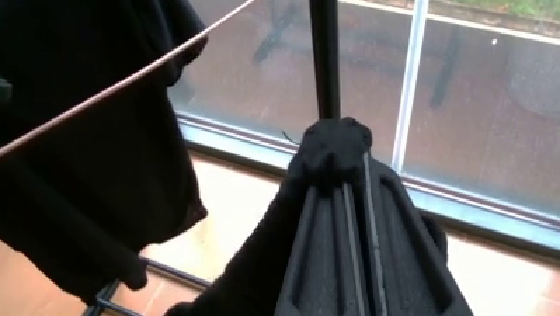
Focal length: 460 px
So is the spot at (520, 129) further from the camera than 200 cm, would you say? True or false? False.
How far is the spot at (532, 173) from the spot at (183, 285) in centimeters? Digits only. 102.9
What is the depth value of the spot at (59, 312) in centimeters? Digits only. 137.6
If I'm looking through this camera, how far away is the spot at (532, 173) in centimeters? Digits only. 113.1
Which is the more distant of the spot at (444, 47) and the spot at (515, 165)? spot at (515, 165)
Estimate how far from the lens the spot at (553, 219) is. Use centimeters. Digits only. 119.6
